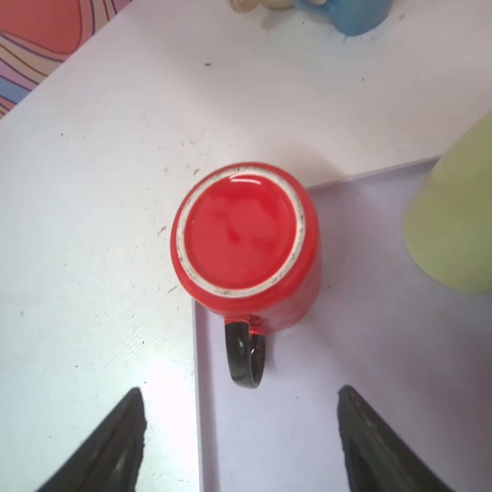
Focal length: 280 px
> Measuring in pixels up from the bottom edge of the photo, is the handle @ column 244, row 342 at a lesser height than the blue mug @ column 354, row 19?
Yes.
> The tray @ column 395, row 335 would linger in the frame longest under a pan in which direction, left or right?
Right.
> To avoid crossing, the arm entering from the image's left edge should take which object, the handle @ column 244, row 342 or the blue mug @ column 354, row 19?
The handle.
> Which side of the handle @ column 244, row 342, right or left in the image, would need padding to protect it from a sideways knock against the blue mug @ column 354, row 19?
Right.
